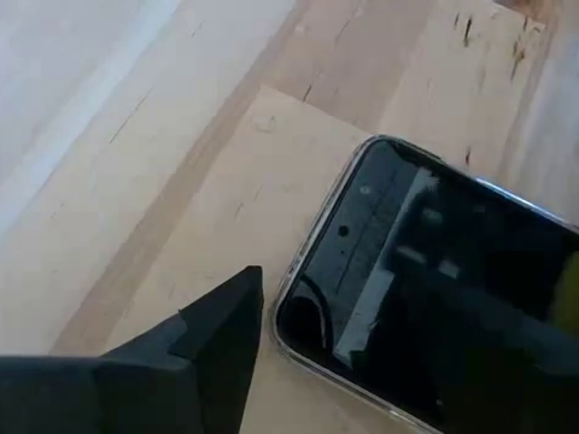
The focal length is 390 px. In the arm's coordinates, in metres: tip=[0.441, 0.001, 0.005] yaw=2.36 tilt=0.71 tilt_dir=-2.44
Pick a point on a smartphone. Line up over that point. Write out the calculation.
Smartphone: pixel (410, 216)
Where the gripper would land: (331, 290)
Offset right in the picture ≈ 0.023 m
Offset up in the picture ≈ 0.020 m
Picture right, in the arm's axes = (cos(yaw), sin(yaw)) = (cos(2.36), sin(2.36)) = (-0.710, 0.704)
Picture up, in the arm's axes = (-sin(yaw), cos(yaw)) = (-0.704, -0.710)
Move = offset right × picture right + offset up × picture up = 0.023 × (-0.710, 0.704) + 0.020 × (-0.704, -0.710) = (-0.030, 0.002) m
Goal = tip + move = (0.441, 0.001) + (-0.030, 0.002) = (0.411, 0.003) m
Length of the move = √((-0.030)² + 0.002²) = 0.030 m
Lined up before moving (within 0.02 m)? 0.030 ≥ 0.02, so no
